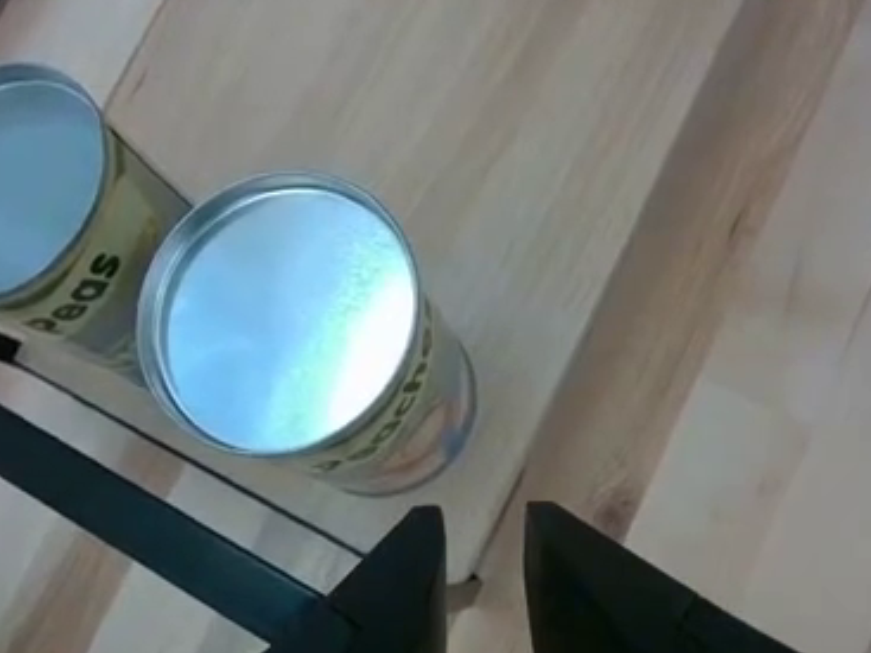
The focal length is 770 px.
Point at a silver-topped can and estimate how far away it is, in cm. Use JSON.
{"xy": [304, 369], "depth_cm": 17.2}
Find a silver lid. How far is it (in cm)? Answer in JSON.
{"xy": [1, 150], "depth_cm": 20.6}
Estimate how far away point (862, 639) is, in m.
0.261
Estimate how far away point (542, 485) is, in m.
0.295
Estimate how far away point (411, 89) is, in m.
0.292
